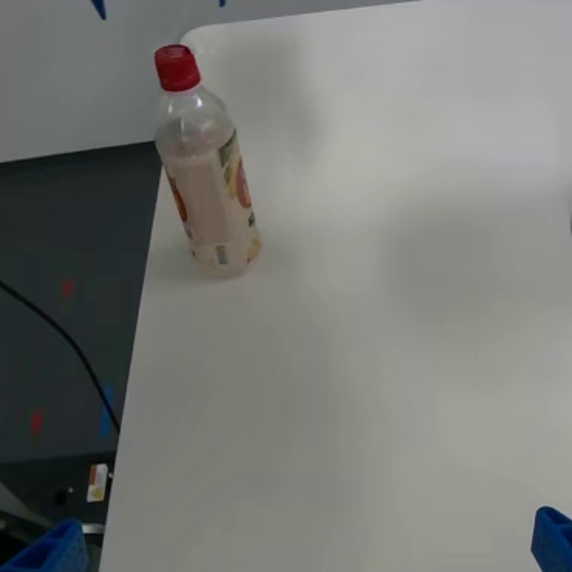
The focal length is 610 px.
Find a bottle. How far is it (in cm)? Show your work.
Location: (195, 139)
Endpoints: (165, 172), (238, 148)
Span in pixels = √((238 − 165)² + (172 − 148)²) = 77 px
True span ≈ 5.9 cm
Distance = focal length × true span ÷ span in pixels = 610 × 5.9 ÷ 77 = 46.7 cm
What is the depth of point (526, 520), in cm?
40.5
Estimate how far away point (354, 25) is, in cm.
81.8
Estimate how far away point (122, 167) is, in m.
1.97
